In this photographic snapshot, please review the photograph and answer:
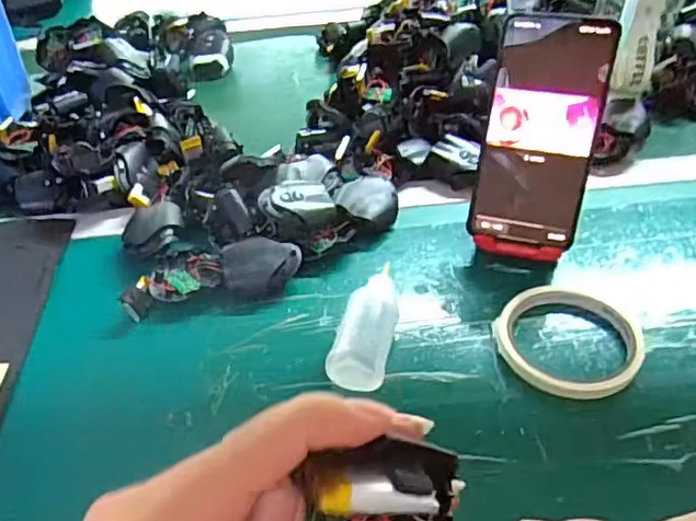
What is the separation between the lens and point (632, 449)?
1.259 ft

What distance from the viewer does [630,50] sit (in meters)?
0.64

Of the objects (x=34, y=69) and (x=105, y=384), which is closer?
(x=105, y=384)

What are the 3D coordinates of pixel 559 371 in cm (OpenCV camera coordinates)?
(14.0, 7.4, 42.1)

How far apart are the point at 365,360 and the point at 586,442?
0.14 metres

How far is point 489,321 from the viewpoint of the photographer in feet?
1.49

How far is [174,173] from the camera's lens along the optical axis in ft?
1.83

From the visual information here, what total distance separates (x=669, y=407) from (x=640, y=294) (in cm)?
9.8

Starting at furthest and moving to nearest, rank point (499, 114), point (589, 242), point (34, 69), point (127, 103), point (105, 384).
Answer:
point (34, 69), point (127, 103), point (589, 242), point (499, 114), point (105, 384)

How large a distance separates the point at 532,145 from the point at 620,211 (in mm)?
135

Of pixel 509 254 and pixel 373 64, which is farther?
pixel 373 64

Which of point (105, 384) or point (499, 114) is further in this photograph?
point (499, 114)

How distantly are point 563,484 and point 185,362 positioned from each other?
0.25 metres

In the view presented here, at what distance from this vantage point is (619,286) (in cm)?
48.0

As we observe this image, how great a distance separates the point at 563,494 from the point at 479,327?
12.6cm

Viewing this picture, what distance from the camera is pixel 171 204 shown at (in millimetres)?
526

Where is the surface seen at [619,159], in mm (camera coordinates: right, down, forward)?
(252, -94, 595)

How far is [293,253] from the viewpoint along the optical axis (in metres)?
0.48

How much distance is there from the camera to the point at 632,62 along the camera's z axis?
63.9cm

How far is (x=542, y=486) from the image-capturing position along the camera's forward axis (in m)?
0.37

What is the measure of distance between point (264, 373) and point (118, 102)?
359 mm

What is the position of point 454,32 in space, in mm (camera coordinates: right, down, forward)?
(114, -248, 680)

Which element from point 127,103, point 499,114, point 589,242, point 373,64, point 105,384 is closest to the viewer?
point 105,384
